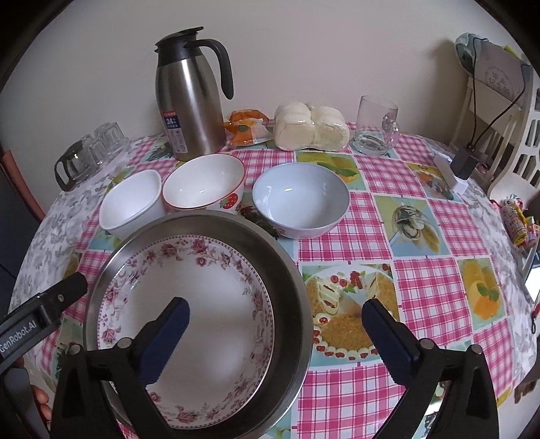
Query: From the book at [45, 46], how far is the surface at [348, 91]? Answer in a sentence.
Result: I can't see the book here.
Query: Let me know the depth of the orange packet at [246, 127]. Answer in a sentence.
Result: The distance between the lens and the orange packet at [246, 127] is 37.1 cm.
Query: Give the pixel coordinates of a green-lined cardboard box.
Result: I don't see the green-lined cardboard box anywhere in the frame.
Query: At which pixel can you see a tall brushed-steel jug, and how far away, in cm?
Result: [191, 105], 29.7 cm
